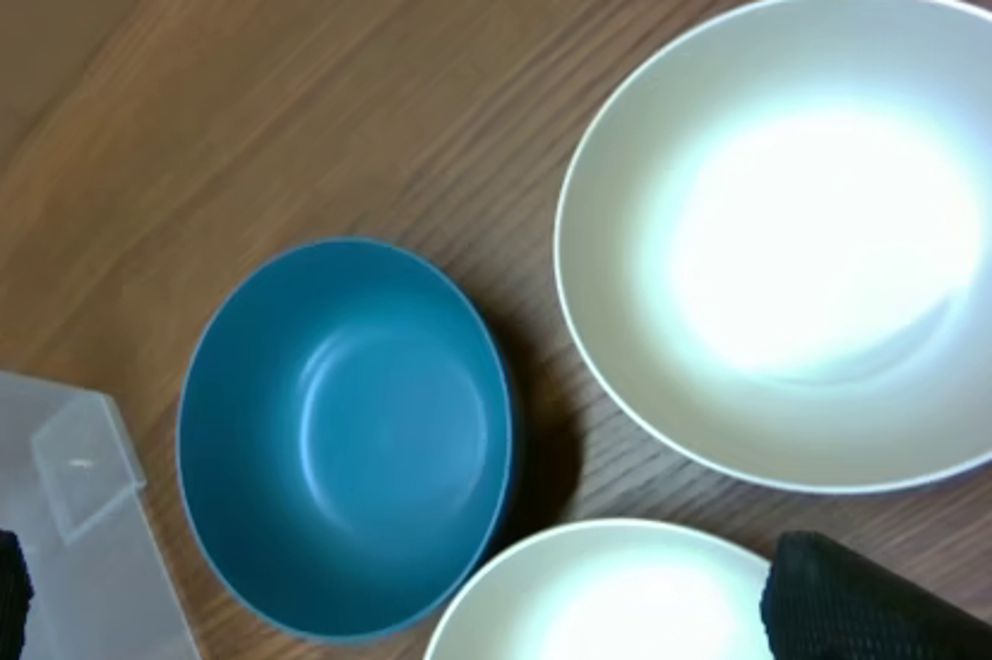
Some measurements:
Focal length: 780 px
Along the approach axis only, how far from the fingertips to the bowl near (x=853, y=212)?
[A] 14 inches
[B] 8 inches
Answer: B
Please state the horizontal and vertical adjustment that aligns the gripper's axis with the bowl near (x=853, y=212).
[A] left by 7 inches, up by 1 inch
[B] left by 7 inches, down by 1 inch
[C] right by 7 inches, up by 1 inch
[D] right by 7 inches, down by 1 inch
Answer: D
